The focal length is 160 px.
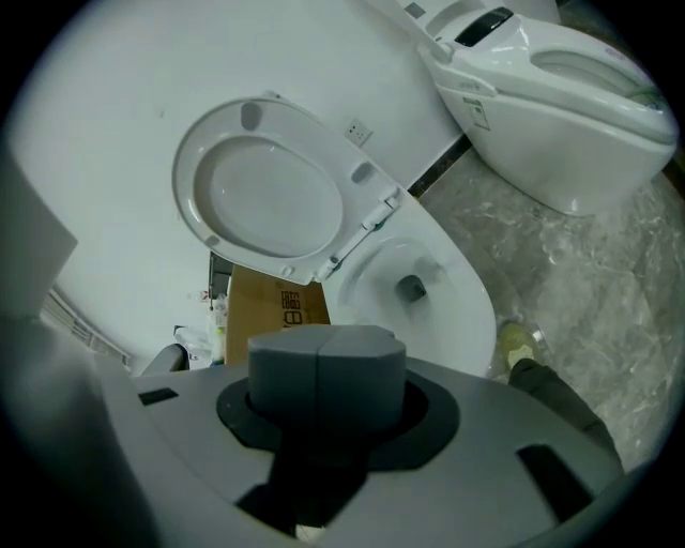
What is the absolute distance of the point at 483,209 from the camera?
48.8 centimetres

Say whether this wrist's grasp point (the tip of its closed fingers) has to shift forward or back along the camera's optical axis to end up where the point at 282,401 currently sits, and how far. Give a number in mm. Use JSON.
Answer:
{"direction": "back", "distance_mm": 49}

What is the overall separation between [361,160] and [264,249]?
285 mm

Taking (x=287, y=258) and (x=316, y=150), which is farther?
(x=287, y=258)

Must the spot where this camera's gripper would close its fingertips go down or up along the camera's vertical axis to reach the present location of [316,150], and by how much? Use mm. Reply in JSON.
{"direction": "up", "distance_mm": 243}

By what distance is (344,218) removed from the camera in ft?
1.085

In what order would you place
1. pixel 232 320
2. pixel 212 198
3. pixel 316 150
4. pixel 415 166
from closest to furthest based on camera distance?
pixel 316 150, pixel 212 198, pixel 232 320, pixel 415 166

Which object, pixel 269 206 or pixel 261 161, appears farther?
pixel 269 206

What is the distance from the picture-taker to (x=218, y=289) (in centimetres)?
60.6

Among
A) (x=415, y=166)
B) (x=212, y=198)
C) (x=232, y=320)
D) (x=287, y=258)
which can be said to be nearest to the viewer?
(x=212, y=198)

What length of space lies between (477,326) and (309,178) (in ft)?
1.202

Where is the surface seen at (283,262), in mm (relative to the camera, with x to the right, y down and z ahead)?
(-151, -23, 397)

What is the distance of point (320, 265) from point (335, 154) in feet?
0.924

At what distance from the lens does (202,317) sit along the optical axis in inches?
31.98

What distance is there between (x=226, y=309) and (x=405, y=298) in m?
0.732

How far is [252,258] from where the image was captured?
1.194 ft

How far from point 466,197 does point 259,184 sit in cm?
74.4

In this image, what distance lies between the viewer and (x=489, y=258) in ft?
1.510

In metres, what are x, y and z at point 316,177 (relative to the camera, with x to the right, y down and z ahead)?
(-0.046, -0.167, 0.259)

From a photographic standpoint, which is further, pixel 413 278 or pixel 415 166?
pixel 415 166

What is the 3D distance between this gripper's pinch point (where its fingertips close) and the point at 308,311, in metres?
0.551

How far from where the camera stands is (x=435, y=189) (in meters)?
0.659

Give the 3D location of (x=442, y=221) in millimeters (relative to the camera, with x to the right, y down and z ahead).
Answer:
(434, -221, 620)

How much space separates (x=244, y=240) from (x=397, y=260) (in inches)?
15.60

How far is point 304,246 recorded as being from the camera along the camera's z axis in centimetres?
38.0

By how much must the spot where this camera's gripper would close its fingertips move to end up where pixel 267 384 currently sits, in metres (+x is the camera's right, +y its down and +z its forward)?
(-0.026, -0.004, -0.049)

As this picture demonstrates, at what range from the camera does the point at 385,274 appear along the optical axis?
479 mm
